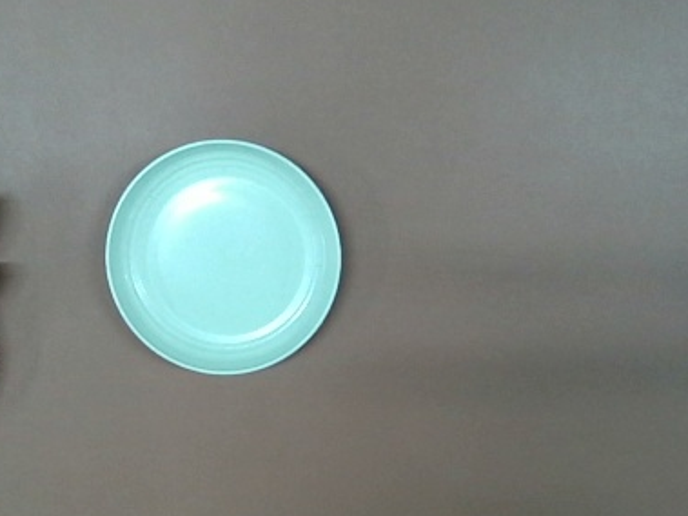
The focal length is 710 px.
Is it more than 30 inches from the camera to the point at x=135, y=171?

No.

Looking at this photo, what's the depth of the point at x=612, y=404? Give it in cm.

Approx. 65.7 centimetres.

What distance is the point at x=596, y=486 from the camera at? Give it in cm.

Approx. 66.3 centimetres.

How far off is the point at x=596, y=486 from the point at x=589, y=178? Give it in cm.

Approx. 28.1 centimetres.

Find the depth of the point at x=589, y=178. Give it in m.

Approx. 0.634 metres.

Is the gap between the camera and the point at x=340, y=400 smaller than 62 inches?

Yes.

